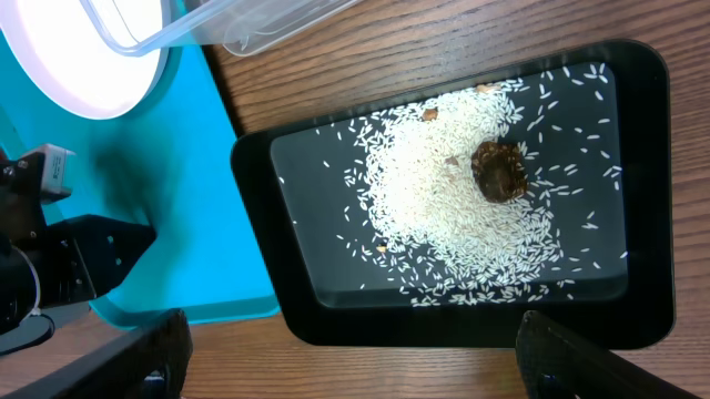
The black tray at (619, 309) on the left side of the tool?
No.
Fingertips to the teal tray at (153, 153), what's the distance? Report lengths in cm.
Around 32.8 centimetres.
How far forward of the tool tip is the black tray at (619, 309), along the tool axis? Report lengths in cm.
Around 12.2 centimetres.
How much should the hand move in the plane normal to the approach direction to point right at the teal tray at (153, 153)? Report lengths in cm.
19.5 centimetres left / 3.4 centimetres down.
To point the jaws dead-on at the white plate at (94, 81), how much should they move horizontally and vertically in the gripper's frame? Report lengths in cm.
24.4 centimetres left / 3.2 centimetres up.
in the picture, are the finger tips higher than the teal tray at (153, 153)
No.
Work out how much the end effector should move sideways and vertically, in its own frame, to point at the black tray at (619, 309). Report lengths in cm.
18.4 centimetres right / 10.2 centimetres down.
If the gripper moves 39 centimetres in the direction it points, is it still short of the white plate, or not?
No.
